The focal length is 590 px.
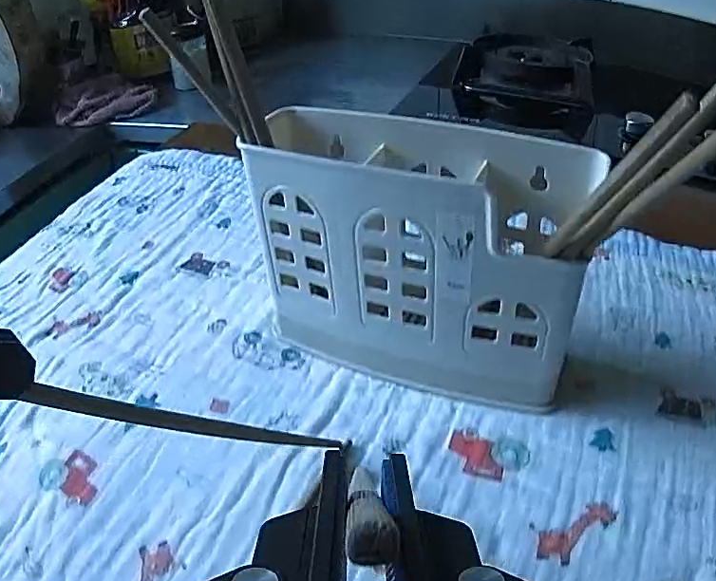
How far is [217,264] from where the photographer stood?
46.7 cm

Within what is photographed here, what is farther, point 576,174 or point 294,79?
point 294,79

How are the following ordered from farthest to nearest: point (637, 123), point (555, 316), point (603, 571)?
point (637, 123) → point (555, 316) → point (603, 571)

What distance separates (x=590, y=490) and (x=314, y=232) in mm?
205

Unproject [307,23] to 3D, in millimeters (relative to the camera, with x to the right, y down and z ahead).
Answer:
(-104, -558, 1128)

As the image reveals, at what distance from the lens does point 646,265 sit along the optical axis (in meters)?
0.440

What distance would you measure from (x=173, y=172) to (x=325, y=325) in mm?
348

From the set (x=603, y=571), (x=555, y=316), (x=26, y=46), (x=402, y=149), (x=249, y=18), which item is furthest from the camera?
(x=249, y=18)

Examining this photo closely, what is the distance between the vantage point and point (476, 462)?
0.994 feet

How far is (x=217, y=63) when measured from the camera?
954 millimetres

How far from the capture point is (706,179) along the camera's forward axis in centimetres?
60.3

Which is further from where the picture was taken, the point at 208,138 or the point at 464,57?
the point at 464,57

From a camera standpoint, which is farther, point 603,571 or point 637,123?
point 637,123

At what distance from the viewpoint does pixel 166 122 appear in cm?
78.9

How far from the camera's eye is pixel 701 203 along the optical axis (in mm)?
538

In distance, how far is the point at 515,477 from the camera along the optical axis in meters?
0.294

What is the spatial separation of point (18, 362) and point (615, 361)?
0.340 metres

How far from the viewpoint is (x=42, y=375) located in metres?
0.371

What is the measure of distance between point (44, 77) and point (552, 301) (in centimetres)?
90.2

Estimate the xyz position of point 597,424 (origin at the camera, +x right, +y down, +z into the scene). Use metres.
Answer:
(0.141, 0.077, 0.317)

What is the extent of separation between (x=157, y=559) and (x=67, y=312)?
9.62 inches

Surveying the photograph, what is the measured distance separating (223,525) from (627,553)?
0.677ft

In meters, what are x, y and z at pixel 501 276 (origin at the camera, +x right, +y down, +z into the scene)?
(0.071, -0.007, 0.283)
